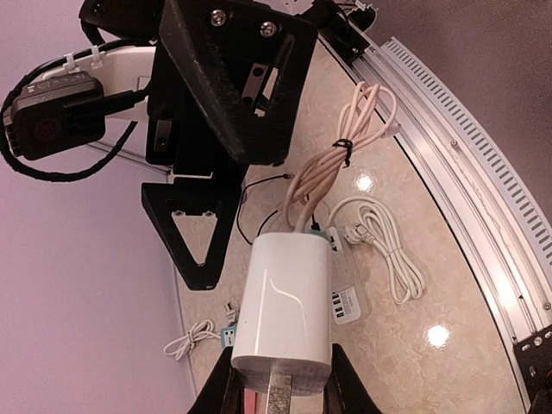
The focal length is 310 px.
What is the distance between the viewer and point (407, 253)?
0.431 m

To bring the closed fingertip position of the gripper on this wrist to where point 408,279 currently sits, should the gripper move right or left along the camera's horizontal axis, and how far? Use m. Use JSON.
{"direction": "right", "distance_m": 0.186}

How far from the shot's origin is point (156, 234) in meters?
0.929

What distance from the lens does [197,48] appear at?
0.088 meters

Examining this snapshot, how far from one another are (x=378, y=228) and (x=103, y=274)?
27.37 inches

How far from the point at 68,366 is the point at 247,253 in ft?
1.685

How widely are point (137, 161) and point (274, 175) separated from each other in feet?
2.082

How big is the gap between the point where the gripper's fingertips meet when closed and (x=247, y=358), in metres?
0.030

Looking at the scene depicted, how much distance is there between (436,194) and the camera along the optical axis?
0.417 meters

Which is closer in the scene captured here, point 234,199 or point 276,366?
point 276,366

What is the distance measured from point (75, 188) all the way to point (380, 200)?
0.844 m

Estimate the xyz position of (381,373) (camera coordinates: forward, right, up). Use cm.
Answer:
(40.3, 16.1, -25.4)

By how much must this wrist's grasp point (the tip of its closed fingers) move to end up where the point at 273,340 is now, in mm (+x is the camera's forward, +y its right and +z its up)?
(-24, -2, 18)

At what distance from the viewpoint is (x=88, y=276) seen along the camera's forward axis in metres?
0.685

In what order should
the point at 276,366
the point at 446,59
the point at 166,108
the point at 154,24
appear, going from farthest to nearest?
the point at 446,59, the point at 154,24, the point at 166,108, the point at 276,366

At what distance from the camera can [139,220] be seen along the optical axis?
912 millimetres

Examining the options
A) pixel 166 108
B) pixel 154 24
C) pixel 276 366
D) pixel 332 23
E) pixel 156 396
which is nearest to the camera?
pixel 276 366

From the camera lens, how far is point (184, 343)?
722 mm

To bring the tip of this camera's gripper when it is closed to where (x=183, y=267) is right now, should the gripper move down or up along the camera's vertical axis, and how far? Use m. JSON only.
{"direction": "up", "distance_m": 0.019}

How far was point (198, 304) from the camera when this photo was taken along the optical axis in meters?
0.754

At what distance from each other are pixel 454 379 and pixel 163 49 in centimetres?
47.9

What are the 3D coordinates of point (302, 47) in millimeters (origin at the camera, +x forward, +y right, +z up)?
(110, 10, 64)

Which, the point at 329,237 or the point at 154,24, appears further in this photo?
the point at 329,237

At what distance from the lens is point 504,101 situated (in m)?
0.357

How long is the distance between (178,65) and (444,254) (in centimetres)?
42.0

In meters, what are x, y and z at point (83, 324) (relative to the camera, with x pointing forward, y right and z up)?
(0.605, -0.475, -0.286)

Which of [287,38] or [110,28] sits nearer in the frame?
[287,38]
